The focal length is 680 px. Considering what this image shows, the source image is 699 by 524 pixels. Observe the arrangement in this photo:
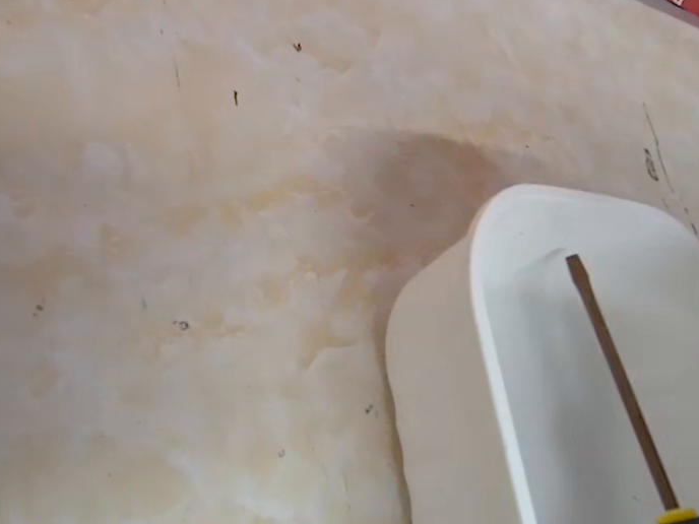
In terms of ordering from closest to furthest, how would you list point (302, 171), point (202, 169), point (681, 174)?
point (202, 169)
point (302, 171)
point (681, 174)

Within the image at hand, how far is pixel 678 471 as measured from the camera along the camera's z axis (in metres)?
0.316

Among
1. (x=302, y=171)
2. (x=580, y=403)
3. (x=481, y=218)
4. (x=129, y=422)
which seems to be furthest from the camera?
(x=580, y=403)

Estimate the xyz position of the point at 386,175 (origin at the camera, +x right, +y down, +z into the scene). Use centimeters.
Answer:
(1.6, -3.8, 31.7)

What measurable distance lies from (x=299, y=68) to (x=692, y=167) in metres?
0.326

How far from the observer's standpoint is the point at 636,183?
45.1 centimetres

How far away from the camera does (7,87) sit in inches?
8.84

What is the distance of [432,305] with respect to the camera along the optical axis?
240mm

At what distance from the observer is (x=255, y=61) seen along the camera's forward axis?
29.8 centimetres

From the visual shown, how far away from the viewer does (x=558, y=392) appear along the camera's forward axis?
1.048 ft

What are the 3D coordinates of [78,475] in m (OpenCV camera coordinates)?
(-0.079, 0.057, 0.194)

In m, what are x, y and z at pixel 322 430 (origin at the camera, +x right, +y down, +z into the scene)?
(-0.011, 0.055, 0.246)

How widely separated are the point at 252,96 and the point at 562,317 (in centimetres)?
17.8

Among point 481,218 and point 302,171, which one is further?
point 302,171

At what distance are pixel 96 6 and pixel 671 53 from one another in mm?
470

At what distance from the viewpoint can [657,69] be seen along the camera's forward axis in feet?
1.750

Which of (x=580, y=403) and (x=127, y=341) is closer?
(x=127, y=341)

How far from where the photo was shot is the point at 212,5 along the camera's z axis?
0.296 meters

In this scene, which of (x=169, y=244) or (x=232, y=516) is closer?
(x=232, y=516)

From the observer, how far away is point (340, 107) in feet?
1.041

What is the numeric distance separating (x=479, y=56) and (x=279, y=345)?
235 millimetres

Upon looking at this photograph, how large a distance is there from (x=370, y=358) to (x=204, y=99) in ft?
0.389

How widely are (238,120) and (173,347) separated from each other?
0.099m
